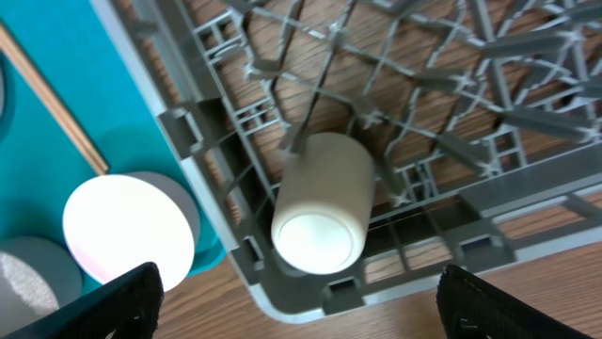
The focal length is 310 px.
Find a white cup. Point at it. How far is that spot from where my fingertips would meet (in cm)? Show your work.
Where the fingertips would meet: at (297, 280), depth ≈ 9.5 cm
White cup: at (324, 203), depth ≈ 17.5 cm
Ahead = object depth − fingertip depth = 17.5 − 9.5 = 8.0 cm
Right of the fingertips ≈ 1.5 cm
Down from the fingertips ≈ -1.4 cm
Distance = √(ahead² + right² + down²) = √(8.0² + 1.5² + (-1.4)²) = 8.3 cm
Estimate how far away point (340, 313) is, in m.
0.204
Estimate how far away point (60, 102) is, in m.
0.281
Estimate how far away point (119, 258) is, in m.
0.278
